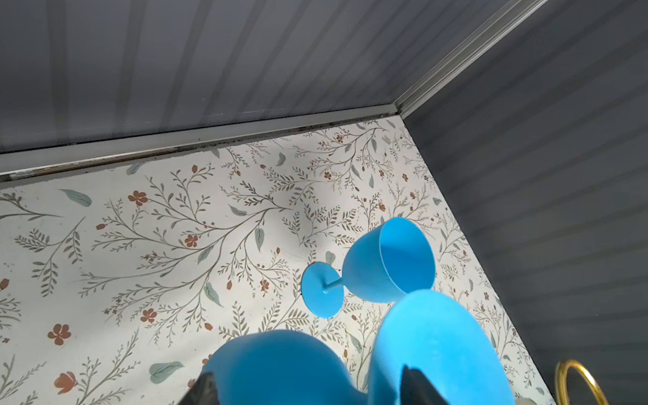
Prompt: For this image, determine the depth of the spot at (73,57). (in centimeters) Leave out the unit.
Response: 27.2

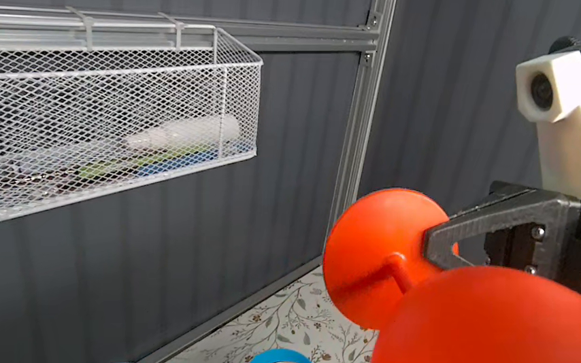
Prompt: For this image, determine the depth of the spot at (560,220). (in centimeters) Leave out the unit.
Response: 22.6

